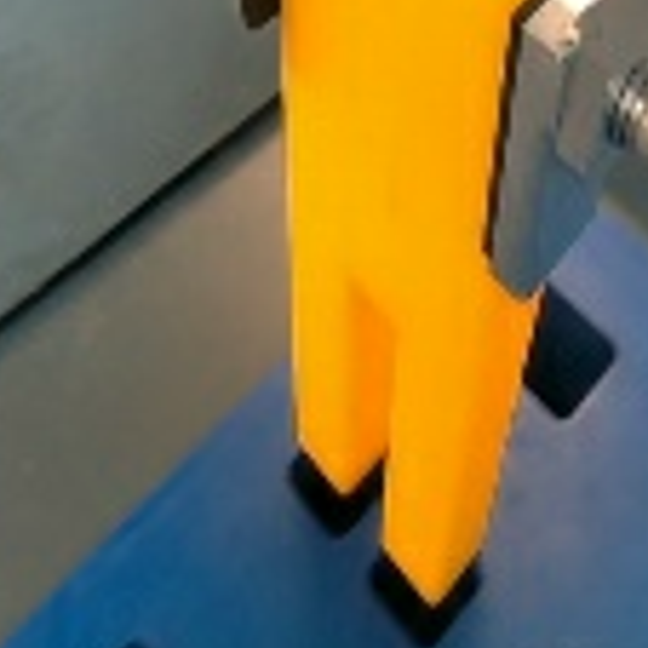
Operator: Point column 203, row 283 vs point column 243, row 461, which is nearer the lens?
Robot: Point column 243, row 461.
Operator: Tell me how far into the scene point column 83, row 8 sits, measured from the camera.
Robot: 35.2cm.
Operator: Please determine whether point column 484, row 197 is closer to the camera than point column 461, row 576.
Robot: Yes.
